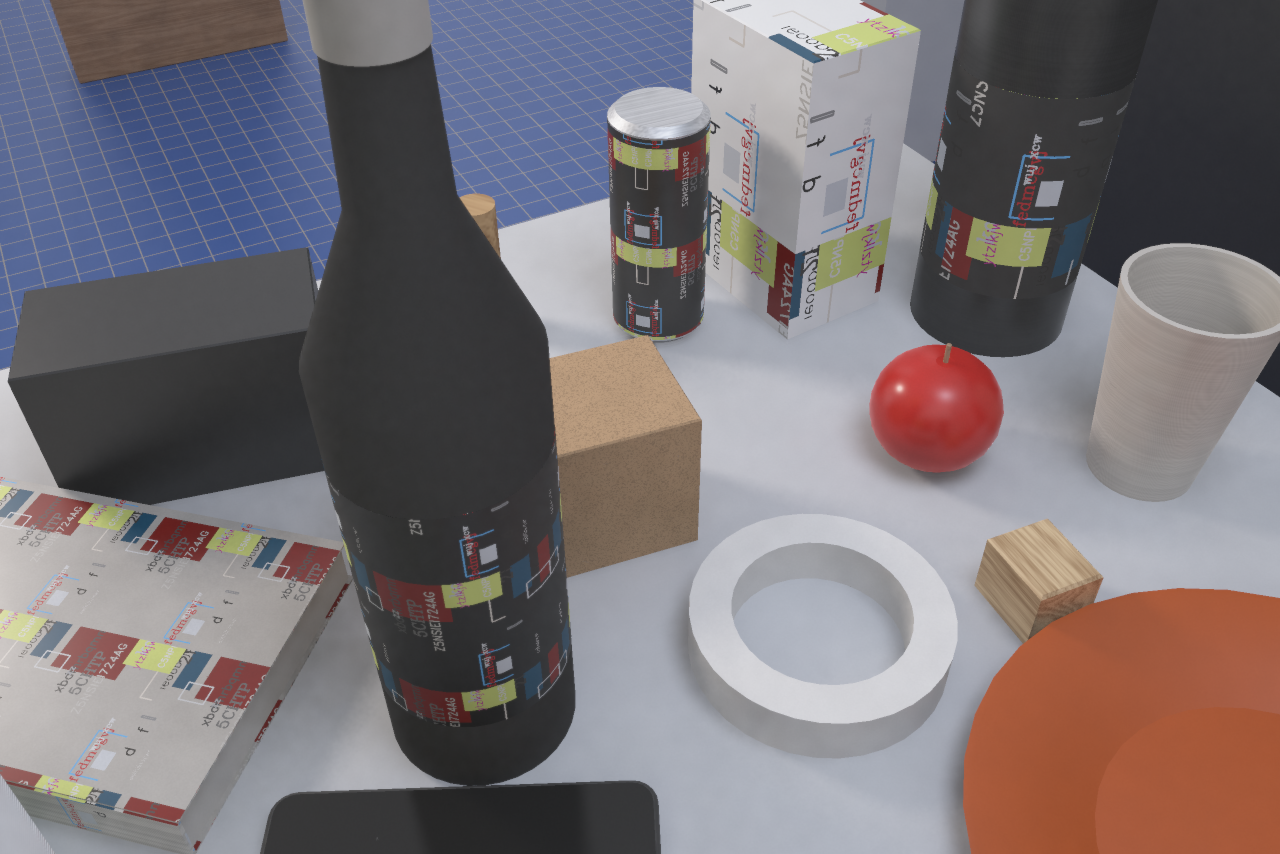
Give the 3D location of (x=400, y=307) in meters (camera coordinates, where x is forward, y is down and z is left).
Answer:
(0.316, -0.033, 0.065)

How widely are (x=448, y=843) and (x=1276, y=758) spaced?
0.322m

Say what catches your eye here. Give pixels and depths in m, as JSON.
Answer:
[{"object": "block", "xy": [1035, 577], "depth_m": 0.484}, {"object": "can", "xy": [658, 211], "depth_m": 0.599}]

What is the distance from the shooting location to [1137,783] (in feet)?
1.460

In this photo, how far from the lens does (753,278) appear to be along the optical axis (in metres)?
0.667

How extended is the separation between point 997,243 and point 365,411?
0.392m

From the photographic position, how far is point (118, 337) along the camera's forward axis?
0.523 meters

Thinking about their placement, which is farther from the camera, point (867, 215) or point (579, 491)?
point (867, 215)

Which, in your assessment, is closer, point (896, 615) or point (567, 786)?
point (567, 786)

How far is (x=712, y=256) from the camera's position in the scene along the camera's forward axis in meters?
0.698

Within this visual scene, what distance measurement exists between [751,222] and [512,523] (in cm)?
33.3

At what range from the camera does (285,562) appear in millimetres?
507

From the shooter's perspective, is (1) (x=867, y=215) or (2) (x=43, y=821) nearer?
(2) (x=43, y=821)

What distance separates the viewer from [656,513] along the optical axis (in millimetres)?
523

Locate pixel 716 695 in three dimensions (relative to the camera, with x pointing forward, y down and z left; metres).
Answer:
(0.470, 0.109, -0.031)

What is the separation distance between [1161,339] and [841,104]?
19.2 centimetres

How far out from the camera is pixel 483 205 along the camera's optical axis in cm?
62.5

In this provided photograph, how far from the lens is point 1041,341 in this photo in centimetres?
64.8
